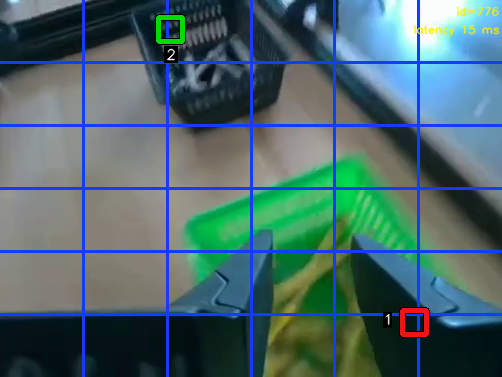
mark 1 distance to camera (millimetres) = 63
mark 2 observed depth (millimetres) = 372
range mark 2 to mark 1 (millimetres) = 384
